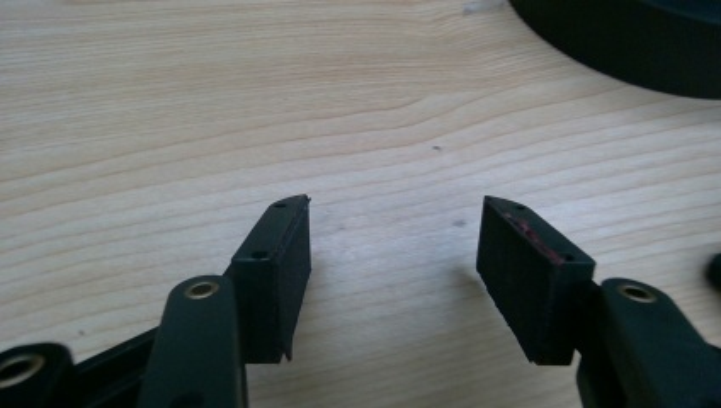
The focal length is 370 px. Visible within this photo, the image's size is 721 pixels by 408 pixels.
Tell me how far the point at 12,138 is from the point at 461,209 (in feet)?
0.54

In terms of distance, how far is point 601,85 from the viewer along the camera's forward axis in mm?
153

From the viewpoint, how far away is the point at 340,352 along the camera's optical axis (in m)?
0.10

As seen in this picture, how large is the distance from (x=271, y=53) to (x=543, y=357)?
0.15 m

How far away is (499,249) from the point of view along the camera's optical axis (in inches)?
3.35

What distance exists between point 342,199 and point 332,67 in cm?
6.5

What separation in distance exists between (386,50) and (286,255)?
0.12m

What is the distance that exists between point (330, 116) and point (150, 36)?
0.311 ft

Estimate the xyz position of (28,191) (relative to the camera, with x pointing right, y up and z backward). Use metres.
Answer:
(-0.112, 0.004, -0.124)

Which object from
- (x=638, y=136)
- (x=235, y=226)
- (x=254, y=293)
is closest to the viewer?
(x=254, y=293)

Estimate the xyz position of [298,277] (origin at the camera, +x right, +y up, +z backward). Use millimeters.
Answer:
(-14, -16, -83)

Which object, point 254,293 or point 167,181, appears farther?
point 167,181

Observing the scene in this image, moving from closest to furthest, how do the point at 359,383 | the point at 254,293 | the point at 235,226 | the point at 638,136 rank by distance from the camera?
the point at 254,293 < the point at 359,383 < the point at 235,226 < the point at 638,136

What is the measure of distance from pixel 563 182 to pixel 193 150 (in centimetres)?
13.2

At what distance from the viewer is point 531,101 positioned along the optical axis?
0.485ft

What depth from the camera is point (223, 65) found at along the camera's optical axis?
0.15 m

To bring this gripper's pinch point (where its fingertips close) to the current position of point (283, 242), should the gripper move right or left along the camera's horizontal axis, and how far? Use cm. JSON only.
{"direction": "left", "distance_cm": 2.5}

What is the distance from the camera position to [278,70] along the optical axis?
0.15 meters

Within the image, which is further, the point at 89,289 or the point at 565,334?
the point at 89,289

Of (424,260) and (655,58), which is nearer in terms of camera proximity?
(424,260)

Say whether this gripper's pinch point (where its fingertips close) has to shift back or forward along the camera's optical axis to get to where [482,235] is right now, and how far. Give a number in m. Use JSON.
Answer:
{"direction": "back", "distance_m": 0.020}

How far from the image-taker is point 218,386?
0.150ft

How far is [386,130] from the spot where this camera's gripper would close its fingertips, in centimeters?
4.4

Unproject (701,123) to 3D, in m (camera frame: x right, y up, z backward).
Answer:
(0.133, 0.032, -0.143)

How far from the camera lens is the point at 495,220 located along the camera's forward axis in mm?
86

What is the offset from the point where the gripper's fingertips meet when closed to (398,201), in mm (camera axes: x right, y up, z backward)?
(3, 8, -10)

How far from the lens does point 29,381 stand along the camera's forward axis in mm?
50
